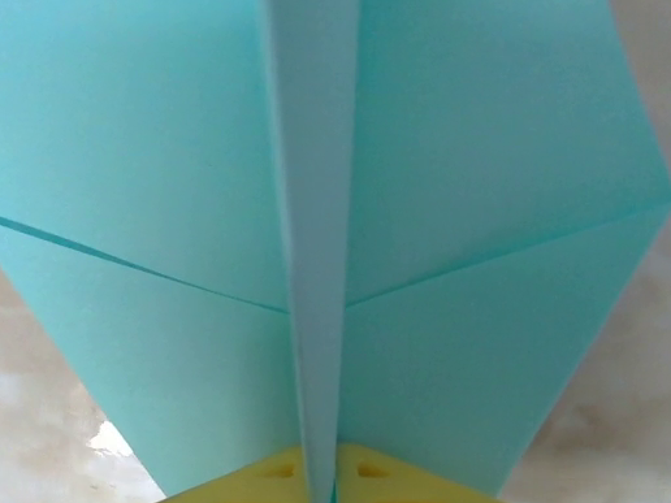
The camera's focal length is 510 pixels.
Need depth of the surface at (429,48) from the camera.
79 mm.

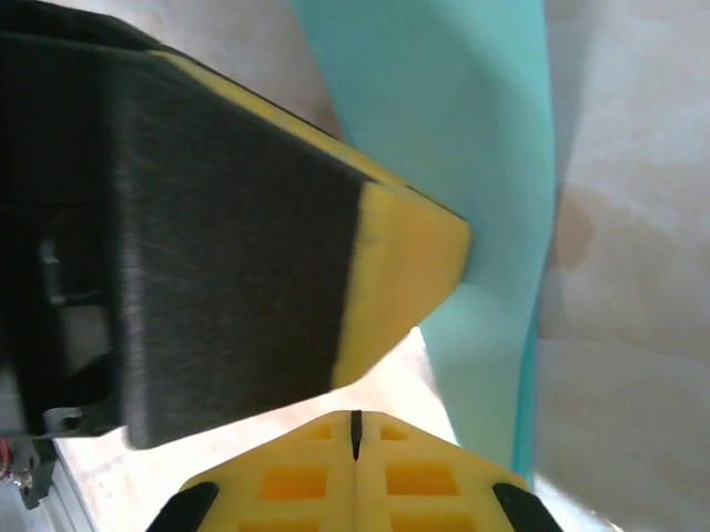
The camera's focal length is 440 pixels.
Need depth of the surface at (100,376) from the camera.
70 mm.

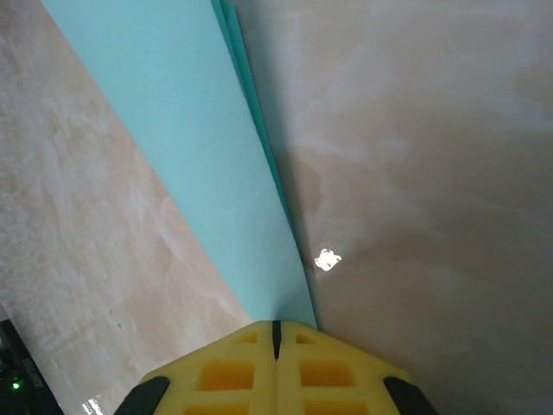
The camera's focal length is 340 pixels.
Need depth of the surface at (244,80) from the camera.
83 mm.

